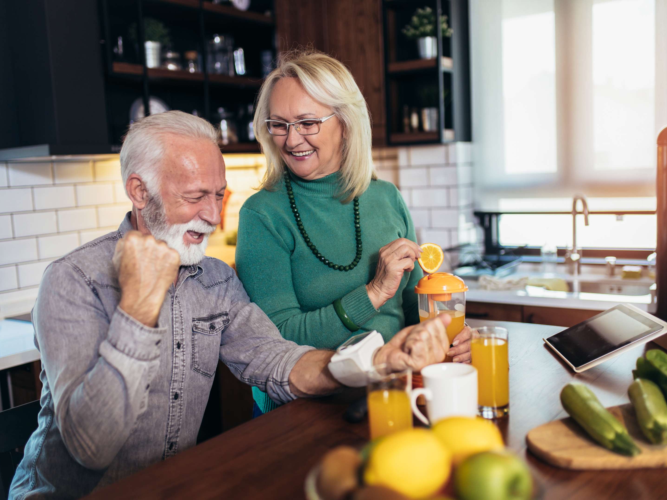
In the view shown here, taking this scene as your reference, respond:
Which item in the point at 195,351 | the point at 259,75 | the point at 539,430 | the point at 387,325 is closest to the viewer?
the point at 539,430

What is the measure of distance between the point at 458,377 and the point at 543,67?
2.82m

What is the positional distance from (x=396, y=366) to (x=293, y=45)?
279 centimetres

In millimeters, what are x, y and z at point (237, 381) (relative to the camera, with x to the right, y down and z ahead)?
(-475, 648, 2863)

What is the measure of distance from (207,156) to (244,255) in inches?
11.3

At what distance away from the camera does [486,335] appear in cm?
110

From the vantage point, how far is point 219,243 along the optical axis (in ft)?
11.6

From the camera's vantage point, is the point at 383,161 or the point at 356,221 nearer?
the point at 356,221

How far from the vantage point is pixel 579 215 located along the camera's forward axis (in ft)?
10.7

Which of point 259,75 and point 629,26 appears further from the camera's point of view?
point 259,75

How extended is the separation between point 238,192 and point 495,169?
1.59 metres

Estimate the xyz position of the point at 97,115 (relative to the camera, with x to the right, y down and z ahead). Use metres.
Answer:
(-1.05, -0.60, 2.56)

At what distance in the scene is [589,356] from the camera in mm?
1323

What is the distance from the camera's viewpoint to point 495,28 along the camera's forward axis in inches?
134

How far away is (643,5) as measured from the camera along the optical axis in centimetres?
296

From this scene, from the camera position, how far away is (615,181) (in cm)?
314

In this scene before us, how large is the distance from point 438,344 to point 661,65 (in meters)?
2.55

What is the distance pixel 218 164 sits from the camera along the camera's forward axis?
1.39m

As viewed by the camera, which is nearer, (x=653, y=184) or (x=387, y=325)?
(x=387, y=325)

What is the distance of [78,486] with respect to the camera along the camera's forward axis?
1238mm

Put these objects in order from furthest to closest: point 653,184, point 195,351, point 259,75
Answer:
point 259,75 > point 653,184 > point 195,351

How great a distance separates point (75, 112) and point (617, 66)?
2.67 metres

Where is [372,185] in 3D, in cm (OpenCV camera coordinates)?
(12, -20, 181)
